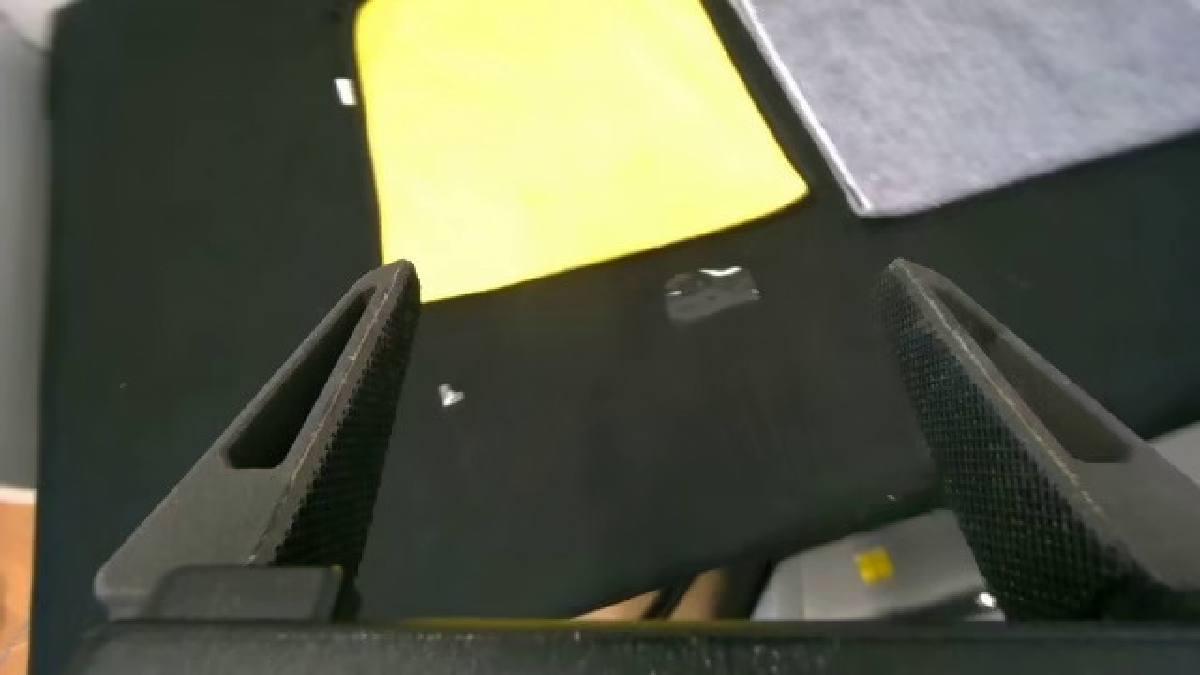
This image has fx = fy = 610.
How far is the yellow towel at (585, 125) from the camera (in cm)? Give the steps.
True size ≈ 28.2 cm
Edge pixels: (372, 154), (753, 103)
Size in pixels = √((753 - 372)² + (154 - 103)²) = 384 px
Depth = focal length × true size / size in pixels = 610 × 28.2 / 384 = 44.8 cm
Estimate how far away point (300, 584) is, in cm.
6.2
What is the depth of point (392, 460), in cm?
35.7
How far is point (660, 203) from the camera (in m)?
0.41
